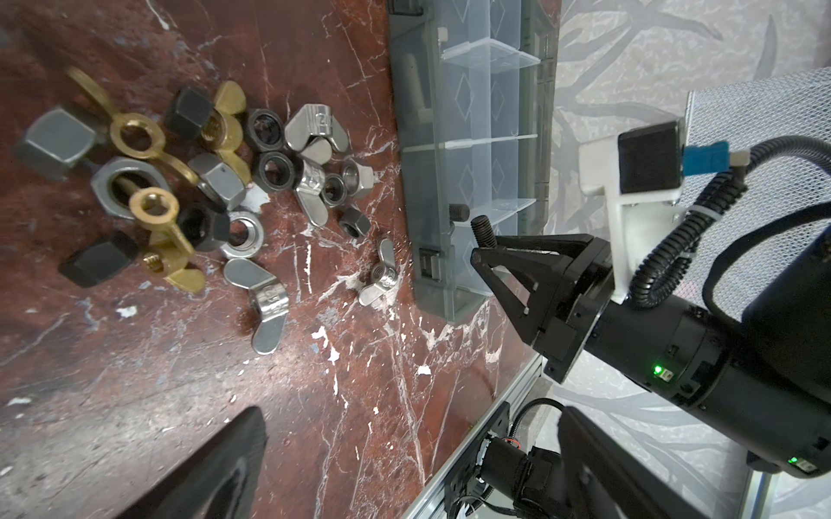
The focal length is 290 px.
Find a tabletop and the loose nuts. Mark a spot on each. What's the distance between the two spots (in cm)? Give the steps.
Tabletop: at (135, 381), depth ≈ 13.9 cm
Loose nuts: at (215, 179), depth ≈ 13.5 cm
Gap in the image plane ≈ 9.9 cm
Depth gap = 13.9 - 13.5 = 0.4 cm
Total distance = √(gap in the image plane² + depth gap²) = √(9.9² + 0.4²) = 9.9 cm
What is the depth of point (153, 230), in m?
0.123
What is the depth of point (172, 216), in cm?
12.1
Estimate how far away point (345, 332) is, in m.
0.235
